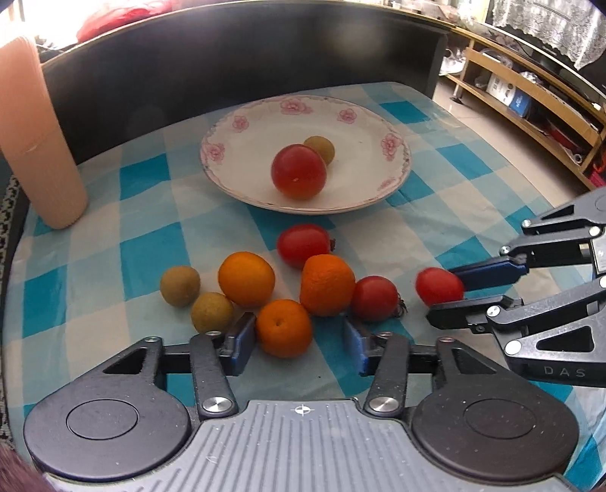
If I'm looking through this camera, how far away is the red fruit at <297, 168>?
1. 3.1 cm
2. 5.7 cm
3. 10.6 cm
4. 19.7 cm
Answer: 4. 19.7 cm
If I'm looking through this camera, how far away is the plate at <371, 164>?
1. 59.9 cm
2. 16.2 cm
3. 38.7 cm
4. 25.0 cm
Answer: 4. 25.0 cm
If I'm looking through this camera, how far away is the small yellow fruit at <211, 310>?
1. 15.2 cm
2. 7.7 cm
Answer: 1. 15.2 cm
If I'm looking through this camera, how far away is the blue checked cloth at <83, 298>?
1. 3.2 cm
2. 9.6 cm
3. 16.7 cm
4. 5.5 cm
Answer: 3. 16.7 cm
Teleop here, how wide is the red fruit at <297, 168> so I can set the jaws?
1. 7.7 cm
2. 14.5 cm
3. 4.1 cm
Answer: 3. 4.1 cm
